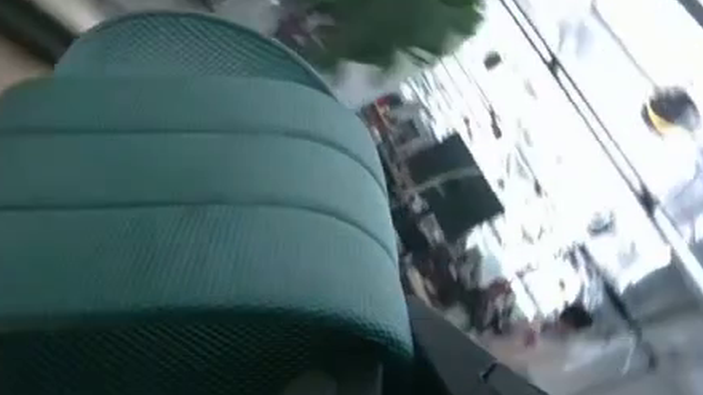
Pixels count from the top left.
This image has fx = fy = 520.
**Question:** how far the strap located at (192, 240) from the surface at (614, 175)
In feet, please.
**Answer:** 14 ft

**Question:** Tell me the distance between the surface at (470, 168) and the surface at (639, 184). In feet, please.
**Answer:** 4 ft

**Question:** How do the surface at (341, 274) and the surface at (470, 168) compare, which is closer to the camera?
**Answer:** The surface at (341, 274)

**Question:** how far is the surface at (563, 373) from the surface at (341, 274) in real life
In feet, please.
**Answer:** 14 ft

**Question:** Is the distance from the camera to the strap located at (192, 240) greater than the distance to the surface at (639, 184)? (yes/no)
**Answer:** No

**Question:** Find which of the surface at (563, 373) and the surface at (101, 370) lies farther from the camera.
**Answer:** The surface at (563, 373)

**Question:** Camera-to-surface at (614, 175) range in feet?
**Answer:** 13 ft

